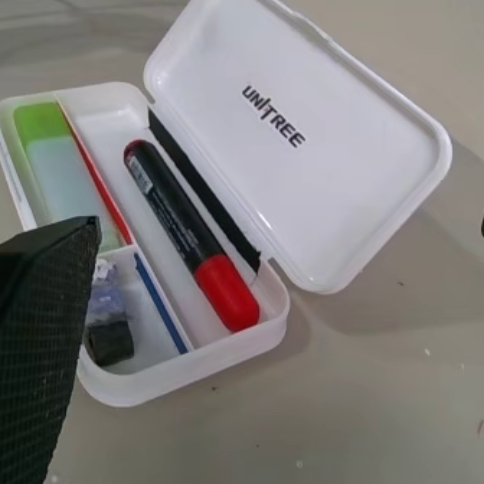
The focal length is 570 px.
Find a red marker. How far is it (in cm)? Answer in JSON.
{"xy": [213, 270], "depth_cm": 25.1}
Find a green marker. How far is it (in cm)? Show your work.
Pixel: (69, 192)
Endpoints: (39, 191), (87, 168)
Size in pixels = sqrt((87 - 39)**2 + (191 - 168)**2) = 53 px
Actual size ~ 2.7 cm
Depth = focal length * actual size / size in pixels = 570 * 2.7 / 53 = 29.0 cm
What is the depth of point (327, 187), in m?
0.26
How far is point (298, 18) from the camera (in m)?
0.29
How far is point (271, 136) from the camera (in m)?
0.29
